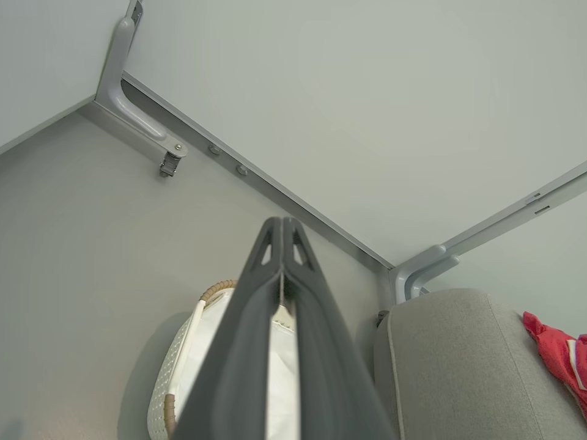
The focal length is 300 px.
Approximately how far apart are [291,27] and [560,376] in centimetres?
76.9

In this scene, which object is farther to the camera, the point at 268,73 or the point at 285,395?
the point at 268,73

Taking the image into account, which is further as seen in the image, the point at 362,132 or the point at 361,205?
the point at 361,205

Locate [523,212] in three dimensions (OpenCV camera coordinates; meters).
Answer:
(0.590, -0.019, 0.789)

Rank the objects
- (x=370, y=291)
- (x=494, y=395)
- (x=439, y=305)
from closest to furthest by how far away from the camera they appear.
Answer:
(x=494, y=395)
(x=439, y=305)
(x=370, y=291)

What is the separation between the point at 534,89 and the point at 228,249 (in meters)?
0.704

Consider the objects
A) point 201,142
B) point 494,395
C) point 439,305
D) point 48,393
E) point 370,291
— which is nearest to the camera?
point 48,393

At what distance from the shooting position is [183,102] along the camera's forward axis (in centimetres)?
67.9

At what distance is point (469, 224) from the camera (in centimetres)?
82.5

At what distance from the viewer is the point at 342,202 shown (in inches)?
32.41

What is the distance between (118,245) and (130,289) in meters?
0.085

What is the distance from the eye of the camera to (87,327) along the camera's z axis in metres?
0.418

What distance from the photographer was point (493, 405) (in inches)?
18.83

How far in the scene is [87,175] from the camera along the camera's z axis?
0.542m

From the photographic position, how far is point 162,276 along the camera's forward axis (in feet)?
1.761

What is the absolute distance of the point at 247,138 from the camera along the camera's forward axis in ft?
2.374

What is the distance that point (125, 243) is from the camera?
0.523 m

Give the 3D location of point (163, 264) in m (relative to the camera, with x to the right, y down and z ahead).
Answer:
(-0.245, 0.085, 0.550)

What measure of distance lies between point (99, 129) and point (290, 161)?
1.460 ft

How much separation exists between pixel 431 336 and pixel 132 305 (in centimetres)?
56.4

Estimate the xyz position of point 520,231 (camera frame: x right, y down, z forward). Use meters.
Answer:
(0.605, 0.030, 0.825)

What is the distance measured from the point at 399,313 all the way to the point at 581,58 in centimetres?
61.1

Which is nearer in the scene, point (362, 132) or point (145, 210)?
point (145, 210)
